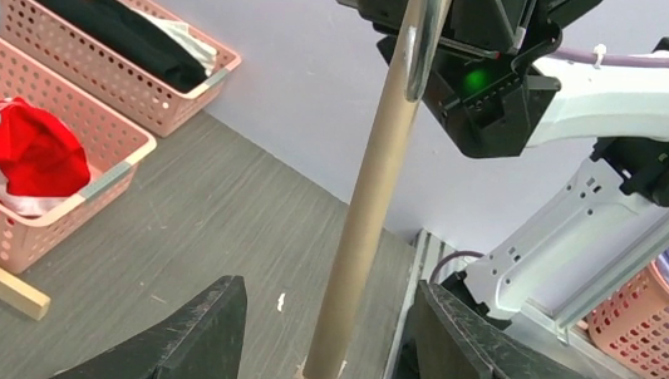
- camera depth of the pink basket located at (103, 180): 53.9 cm
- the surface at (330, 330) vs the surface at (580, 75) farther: the surface at (580, 75)
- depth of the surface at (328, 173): 92.6 cm
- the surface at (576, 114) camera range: 39.7 cm
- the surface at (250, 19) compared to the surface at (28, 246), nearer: the surface at (28, 246)
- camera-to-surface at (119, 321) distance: 52.5 cm
